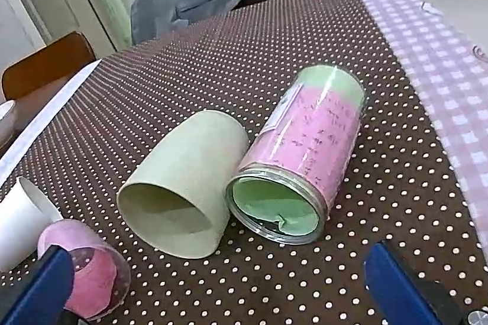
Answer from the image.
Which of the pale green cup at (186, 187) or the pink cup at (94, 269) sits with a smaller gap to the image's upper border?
the pale green cup

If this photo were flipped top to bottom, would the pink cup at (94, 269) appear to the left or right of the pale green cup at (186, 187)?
left

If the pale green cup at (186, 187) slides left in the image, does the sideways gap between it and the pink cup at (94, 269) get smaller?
yes

